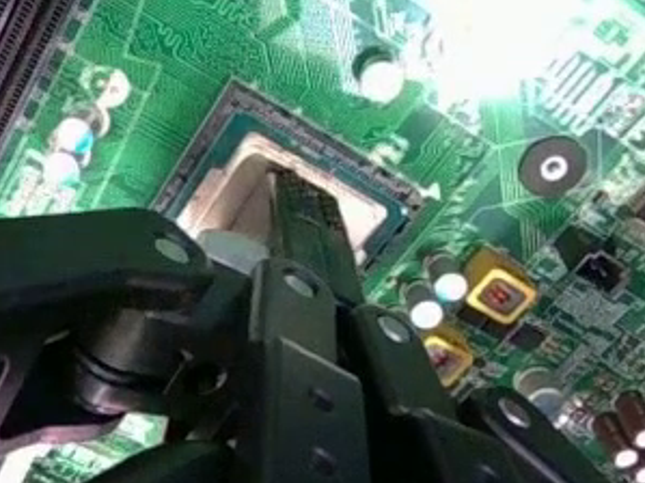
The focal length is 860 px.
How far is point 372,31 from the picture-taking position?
0.485 ft

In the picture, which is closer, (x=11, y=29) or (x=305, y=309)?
(x=305, y=309)

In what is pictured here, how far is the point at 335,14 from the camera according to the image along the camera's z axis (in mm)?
146

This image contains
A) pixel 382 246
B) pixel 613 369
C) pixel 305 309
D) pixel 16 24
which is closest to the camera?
pixel 305 309

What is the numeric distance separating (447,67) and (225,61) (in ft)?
0.13

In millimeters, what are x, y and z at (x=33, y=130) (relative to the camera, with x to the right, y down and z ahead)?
(-52, -20, 151)

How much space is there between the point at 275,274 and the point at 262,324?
0.01 metres

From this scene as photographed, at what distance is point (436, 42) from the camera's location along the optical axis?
0.491 ft

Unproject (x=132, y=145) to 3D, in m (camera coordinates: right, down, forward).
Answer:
(-0.035, -0.018, 0.154)

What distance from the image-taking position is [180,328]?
0.11 m

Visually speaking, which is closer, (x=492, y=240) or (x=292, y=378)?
(x=292, y=378)

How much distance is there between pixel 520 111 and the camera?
15.7 cm

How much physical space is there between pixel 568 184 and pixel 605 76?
2.1cm

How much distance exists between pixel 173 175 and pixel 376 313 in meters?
0.05

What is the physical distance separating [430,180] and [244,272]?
50 millimetres

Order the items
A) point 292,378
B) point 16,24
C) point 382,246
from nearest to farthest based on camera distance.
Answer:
point 292,378 < point 16,24 < point 382,246

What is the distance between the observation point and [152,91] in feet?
0.49

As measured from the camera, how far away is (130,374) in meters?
0.11

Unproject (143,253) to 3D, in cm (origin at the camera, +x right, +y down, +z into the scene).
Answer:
(-2.3, 0.2, 10.6)

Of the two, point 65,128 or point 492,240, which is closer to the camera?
point 65,128

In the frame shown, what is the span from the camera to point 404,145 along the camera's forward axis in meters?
0.16

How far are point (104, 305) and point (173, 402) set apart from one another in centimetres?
1.7

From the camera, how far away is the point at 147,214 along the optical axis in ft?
0.38
